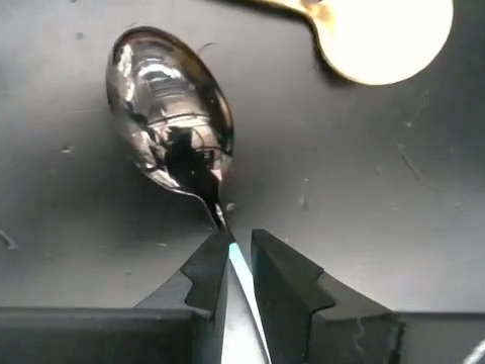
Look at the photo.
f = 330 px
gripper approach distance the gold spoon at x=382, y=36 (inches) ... 1.1
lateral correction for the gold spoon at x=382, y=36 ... right
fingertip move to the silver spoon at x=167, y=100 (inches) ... 0.9 to the left, then 1.8 up, then 0.2 forward
